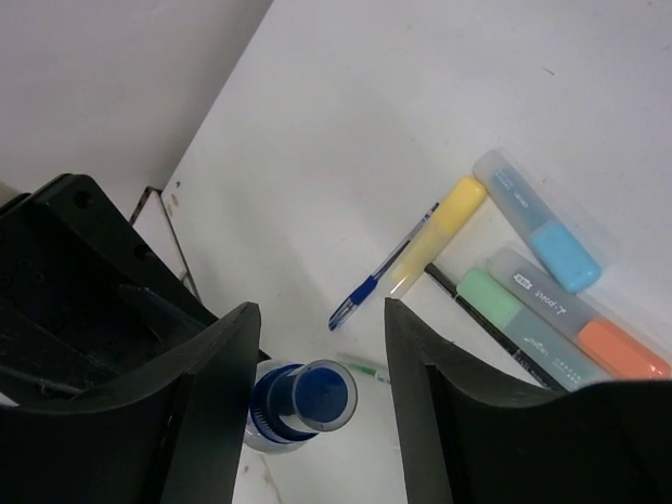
Please tell me whether the blue cap seen at [302, 399] or pixel [175, 197] is farther from the camera.
Answer: pixel [175, 197]
So how far is pixel [243, 324] from the blue cap seen at [302, 399] in inches?
Answer: 1.2 in
dist pixel [175, 197] to pixel [163, 202] in inches?
Answer: 1.5 in
Determine the additional camera distance of pixel [163, 202] over pixel [243, 324]. Measure in inches.
Answer: 21.7 in
Is pixel [398, 491] nearer the camera than pixel [281, 286], or is it the reverse?
Answer: pixel [398, 491]
Going by depth from the camera, is pixel [227, 99] the nearer one relative to pixel [295, 190]? Yes or no?
Answer: no
What's the 3D distance pixel [398, 491] to pixel [281, 286] in inches?
Answer: 8.8 in
